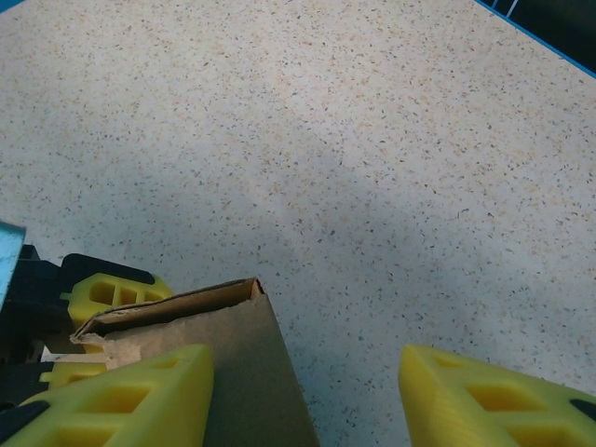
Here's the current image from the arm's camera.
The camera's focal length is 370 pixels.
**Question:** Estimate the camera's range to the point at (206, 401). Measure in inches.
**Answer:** 3.5 in

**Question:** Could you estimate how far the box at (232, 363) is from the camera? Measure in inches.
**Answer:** 3.9 in

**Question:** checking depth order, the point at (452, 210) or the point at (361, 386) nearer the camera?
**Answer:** the point at (361, 386)

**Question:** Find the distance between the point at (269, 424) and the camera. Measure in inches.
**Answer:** 3.7 in

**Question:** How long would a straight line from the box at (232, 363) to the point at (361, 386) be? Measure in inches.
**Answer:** 6.6 in

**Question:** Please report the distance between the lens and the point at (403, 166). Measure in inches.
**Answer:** 11.7 in

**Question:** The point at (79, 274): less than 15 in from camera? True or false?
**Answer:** true

